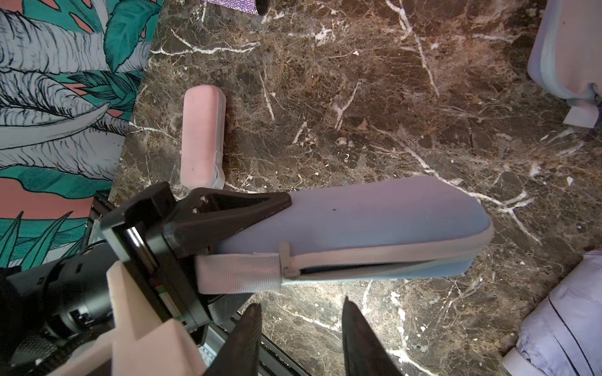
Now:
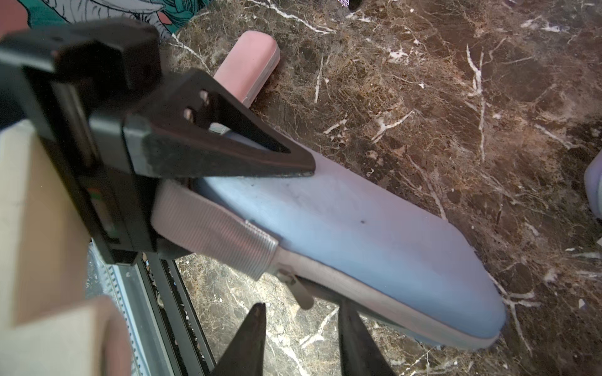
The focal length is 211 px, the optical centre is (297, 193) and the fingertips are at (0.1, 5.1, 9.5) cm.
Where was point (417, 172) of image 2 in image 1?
[386, 137]
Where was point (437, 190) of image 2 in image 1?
[409, 144]
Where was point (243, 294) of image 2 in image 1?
[294, 306]
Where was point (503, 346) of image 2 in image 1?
[515, 248]
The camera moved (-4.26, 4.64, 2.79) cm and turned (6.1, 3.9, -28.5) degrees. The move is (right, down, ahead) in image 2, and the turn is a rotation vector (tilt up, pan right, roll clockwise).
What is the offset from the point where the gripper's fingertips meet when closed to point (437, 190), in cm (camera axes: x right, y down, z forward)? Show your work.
In image 1: (409, 144)
Lens distortion: small
Corrected for the turn = (409, 144) rotated by (-6.1, -3.9, 28.5) degrees = (395, 221)
Disparity in x = 395 - 437 = -42 px
Pixels from centre = 395 - 297 = 98 px
Depth = (focal length · move right - pixels from centre · move ahead) / disparity = (211 · (-4.26) - 98 · 2.79) / (-42) = (-898.86 - 273.42) / (-42) = -1172.28 / (-42) = 27.9 cm
Right of the camera = (x - centre x) · depth / focal length = (437 - 297) · 27.9 / 211 = 18.5 cm
Down from the camera = (y - centre y) · depth / focal length = (190 - 193) · 27.9 / 211 = -0.4 cm
From the fingertips = (right, down, depth) - fingertips = (18.5, -0.4, 27.9) - (0.1, 5.1, 9.5) = (18.4, -5.5, 18.4) cm
Would the fingertips close on that exact spot? no
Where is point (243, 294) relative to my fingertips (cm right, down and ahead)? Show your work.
In image 1: (294, 306)
Lens distortion: small, but non-square pixels can throw off triangulation
Depth ≈ 29.5 cm
Right of the camera ≈ -7.6 cm
Down from the camera ≈ 13.1 cm
From the fingertips = (right, down, depth) - fingertips = (-7.6, 13.1, 29.5) - (0.1, 5.1, 9.5) = (-7.7, 8.0, 20.0) cm
Would the fingertips close on that exact spot? no
